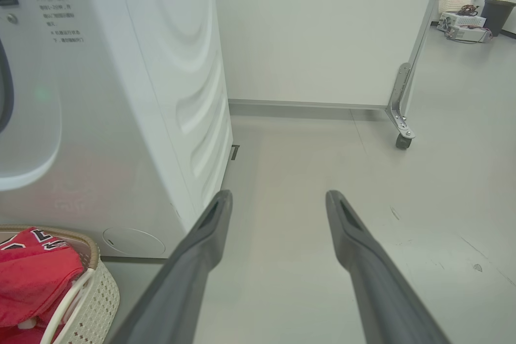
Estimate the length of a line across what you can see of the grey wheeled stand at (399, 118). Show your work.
Real size ≈ 25.6 cm
Opposite edges: (397, 74), (401, 148)
Apparent size = √((401 - 397)² + (148 - 74)²) = 74 px
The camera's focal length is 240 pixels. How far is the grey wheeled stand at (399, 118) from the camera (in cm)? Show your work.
Distance from the camera = focal length × real size / apparent size = 240 × 25.6 / 74 = 83.0 cm
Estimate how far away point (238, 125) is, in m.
0.97
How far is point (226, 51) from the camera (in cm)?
78.5
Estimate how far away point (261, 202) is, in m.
0.65
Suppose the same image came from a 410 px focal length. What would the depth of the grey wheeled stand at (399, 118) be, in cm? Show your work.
Distance from the camera = focal length × real size / apparent size = 410 × 25.6 / 74 = 141.8 cm
